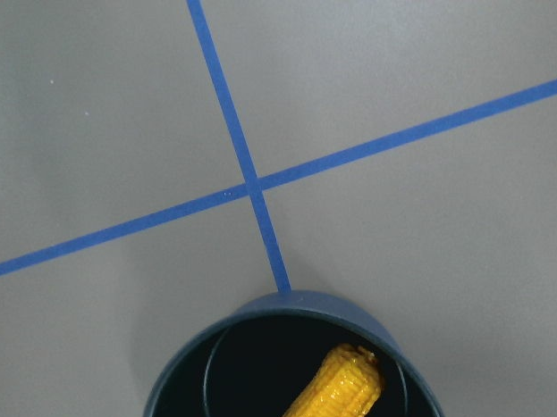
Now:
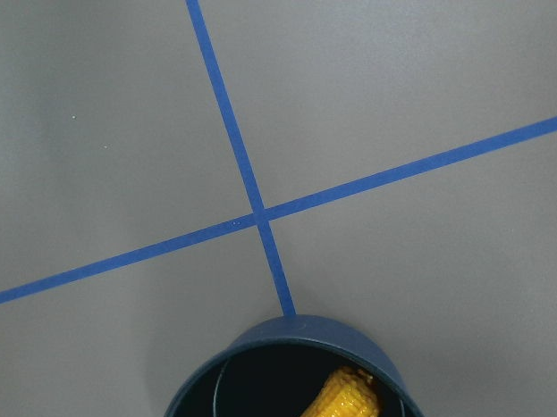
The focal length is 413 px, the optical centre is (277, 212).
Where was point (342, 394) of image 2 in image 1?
[342, 372]
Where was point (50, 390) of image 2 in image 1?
[29, 375]
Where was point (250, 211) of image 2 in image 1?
[242, 180]
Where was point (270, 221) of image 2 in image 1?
[263, 191]
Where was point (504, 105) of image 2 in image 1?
[511, 65]
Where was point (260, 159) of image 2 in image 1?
[252, 125]
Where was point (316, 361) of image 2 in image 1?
[313, 338]
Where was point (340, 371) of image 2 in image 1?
[339, 349]
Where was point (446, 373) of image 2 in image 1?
[451, 350]
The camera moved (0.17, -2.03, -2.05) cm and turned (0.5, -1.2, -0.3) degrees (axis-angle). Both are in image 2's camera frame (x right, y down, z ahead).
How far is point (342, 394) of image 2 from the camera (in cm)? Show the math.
Same point in image 1: (342, 372)
Lens distortion: small
With the camera's turn undone = (342, 372) rotated by (-0.5, 1.2, 0.3) degrees = (350, 377)
Disparity in y = 377 - 394 = -17 px
Pixels from centre = 377 - 212 = 165 px
Depth = (focal length · move down - pixels from centre · move ahead) / disparity = (413 · (-2.03) - 165 · (-2.05)) / (-17) = (-838.39 - (-338.25)) / (-17) = -500.14 / (-17) = 29.4 cm
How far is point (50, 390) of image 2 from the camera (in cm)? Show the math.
Same point in image 1: (29, 375)
Lens distortion: small
With the camera's turn undone = (29, 375) rotated by (-0.5, 1.2, 0.3) degrees = (39, 376)
Disparity in y = 376 - 390 = -14 px
Pixels from centre = 376 - 212 = 164 px
Depth = (focal length · move down - pixels from centre · move ahead) / disparity = (413 · (-2.03) - 164 · (-2.05)) / (-14) = (-838.39 - (-336.2)) / (-14) = -502.19 / (-14) = 35.9 cm
